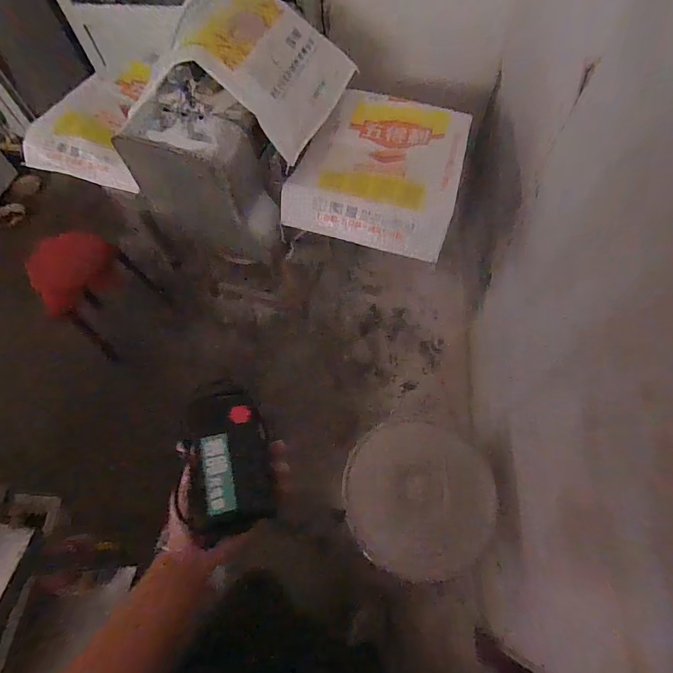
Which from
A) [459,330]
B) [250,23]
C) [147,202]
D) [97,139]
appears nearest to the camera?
[250,23]

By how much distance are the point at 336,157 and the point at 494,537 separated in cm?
121.0

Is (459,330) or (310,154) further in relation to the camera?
(459,330)

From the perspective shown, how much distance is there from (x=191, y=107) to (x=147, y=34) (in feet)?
3.056

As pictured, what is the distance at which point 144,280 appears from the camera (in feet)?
5.096

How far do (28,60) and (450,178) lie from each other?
6.499 ft

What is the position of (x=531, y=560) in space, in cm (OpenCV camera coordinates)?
(46.7, 53.6, 90.8)

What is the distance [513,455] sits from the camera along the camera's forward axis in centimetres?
102.7

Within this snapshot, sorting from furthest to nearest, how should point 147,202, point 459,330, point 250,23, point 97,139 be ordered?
point 459,330
point 147,202
point 97,139
point 250,23

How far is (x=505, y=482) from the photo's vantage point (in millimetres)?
1038

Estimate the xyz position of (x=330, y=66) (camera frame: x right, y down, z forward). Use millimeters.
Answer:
(-17, -811, 1138)

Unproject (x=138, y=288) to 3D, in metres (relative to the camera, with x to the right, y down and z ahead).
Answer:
(-0.807, -0.198, 1.548)

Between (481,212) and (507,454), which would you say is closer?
(507,454)

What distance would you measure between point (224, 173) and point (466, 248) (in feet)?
3.501

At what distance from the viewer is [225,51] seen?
0.926 metres

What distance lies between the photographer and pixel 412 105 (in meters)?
1.270

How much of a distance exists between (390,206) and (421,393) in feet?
2.469

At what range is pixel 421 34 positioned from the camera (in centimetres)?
146.9

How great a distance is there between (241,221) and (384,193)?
0.419 metres

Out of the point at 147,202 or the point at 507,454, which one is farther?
the point at 147,202

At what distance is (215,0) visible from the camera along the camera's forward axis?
0.980 m

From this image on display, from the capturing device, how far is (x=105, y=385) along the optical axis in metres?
1.591

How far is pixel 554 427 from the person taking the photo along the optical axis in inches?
34.06
